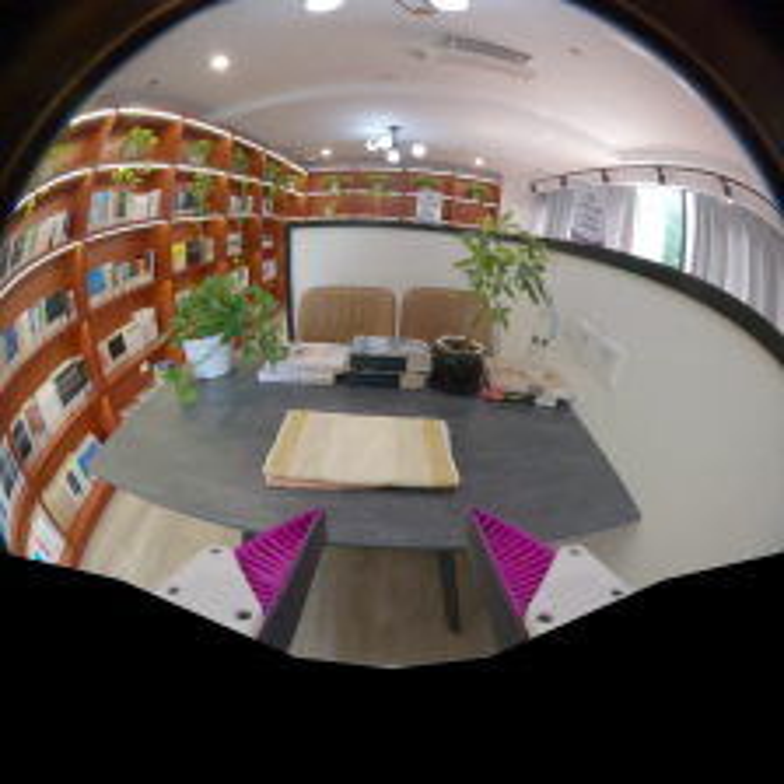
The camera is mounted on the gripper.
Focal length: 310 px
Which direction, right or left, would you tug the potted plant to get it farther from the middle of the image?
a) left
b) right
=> a) left
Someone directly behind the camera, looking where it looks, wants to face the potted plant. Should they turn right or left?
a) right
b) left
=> b) left
